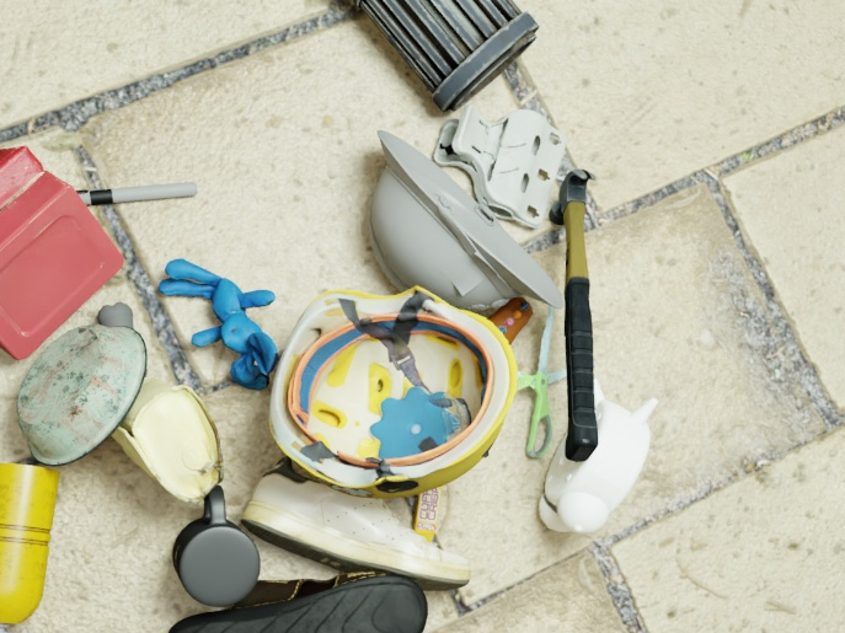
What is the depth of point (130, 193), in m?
1.188
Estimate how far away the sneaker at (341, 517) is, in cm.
116.6
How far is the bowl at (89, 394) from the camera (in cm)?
108.8
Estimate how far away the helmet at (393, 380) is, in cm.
110.5
